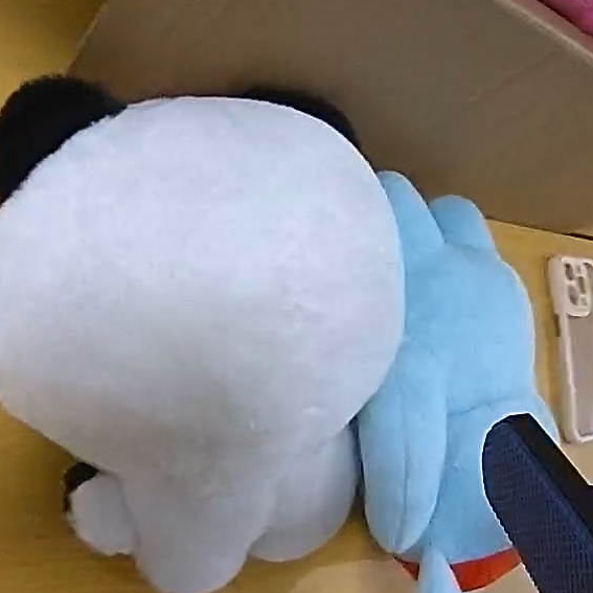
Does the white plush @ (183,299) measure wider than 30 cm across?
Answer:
No.
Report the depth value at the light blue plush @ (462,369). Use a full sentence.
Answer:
The distance between the lens and the light blue plush @ (462,369) is 27.0 cm.
